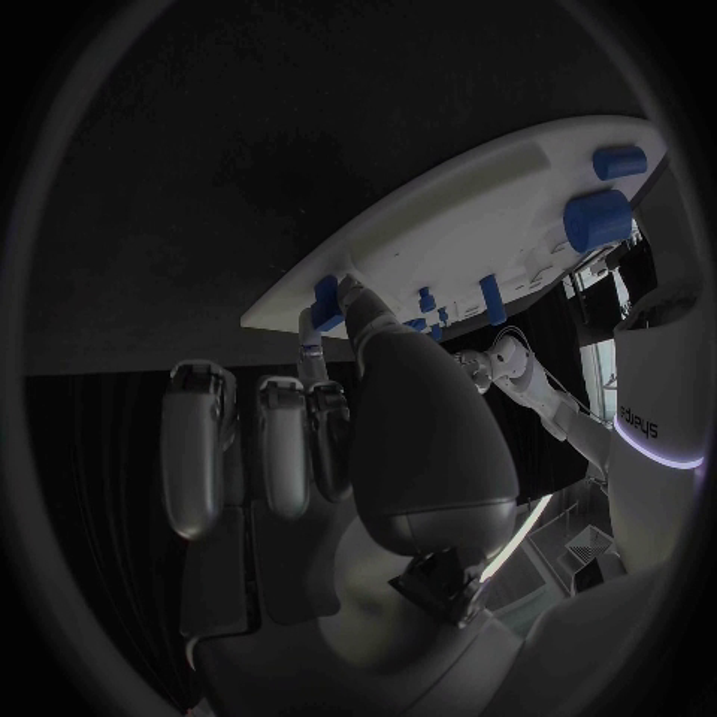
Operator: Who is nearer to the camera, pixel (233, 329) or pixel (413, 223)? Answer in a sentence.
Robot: Pixel (413, 223) is closer.
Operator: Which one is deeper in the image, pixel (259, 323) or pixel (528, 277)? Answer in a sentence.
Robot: Pixel (528, 277) is further away.
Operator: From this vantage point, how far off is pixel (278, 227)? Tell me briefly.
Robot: 9.1 cm or so.
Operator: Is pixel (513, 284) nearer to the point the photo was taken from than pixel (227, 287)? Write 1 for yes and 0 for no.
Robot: 0
